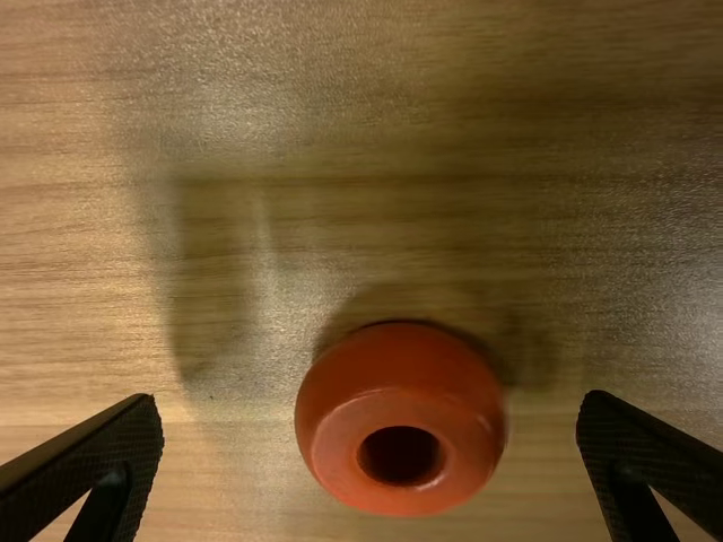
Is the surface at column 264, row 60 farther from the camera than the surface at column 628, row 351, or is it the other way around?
The surface at column 628, row 351.
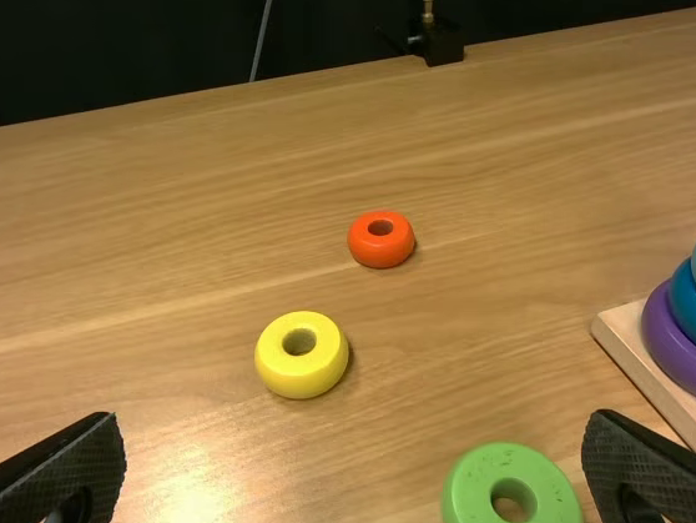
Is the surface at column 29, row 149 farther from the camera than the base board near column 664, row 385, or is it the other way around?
The surface at column 29, row 149.
